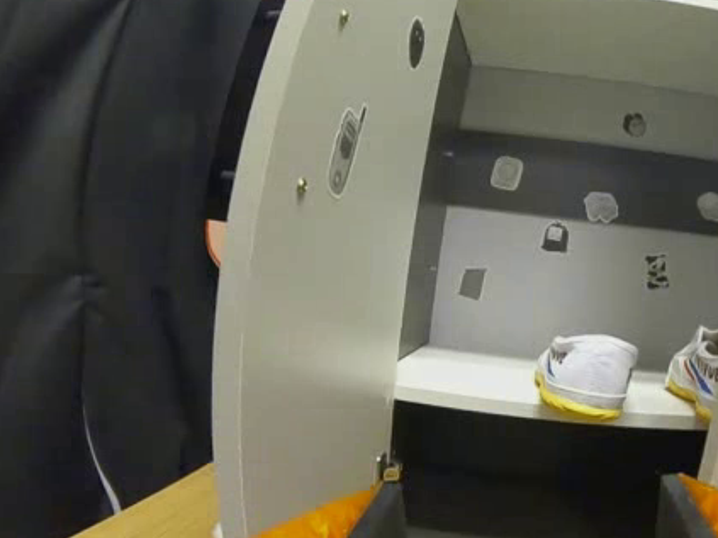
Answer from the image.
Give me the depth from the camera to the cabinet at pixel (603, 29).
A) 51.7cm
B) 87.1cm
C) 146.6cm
A
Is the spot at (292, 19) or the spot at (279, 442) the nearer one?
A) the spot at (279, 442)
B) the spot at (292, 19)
B
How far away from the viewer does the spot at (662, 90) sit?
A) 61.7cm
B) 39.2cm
A
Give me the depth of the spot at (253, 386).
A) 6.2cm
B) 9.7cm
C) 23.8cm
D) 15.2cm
C
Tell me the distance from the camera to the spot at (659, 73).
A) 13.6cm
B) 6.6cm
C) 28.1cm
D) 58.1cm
D
